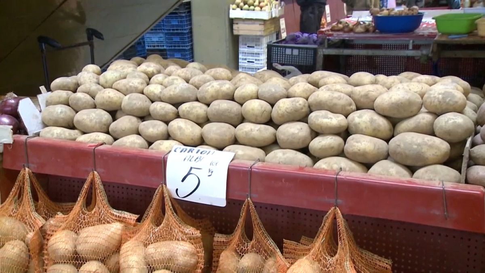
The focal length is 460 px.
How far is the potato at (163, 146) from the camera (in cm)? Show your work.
Endpoints: (150, 145), (182, 145)
Real span: about 14.3 cm
Span in pixels = 182 - 150 = 32 px
Distance from the camera = focal length * real span / span in pixels = 460 * 14.3 / 32 = 205.6 cm
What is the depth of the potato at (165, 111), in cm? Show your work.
Endpoints: (149, 108), (178, 115)
Real span: about 14.1 cm
Span in pixels = sqrt((178 - 149)^2 + (115 - 108)^2) = 30 px
Distance from the camera = focal length * real span / span in pixels = 460 * 14.1 / 30 = 216.2 cm
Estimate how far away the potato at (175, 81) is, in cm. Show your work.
Endpoints: (161, 84), (183, 79)
Real span: about 11.5 cm
Span in pixels = sqrt((183 - 161)^2 + (84 - 79)^2) = 23 px
Distance from the camera = focal length * real span / span in pixels = 460 * 11.5 / 23 = 230.0 cm
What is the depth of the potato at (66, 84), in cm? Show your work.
Endpoints: (50, 84), (78, 84)
Real span: about 15.2 cm
Span in pixels = 78 - 50 = 28 px
Distance from the camera = focal length * real span / span in pixels = 460 * 15.2 / 28 = 249.7 cm
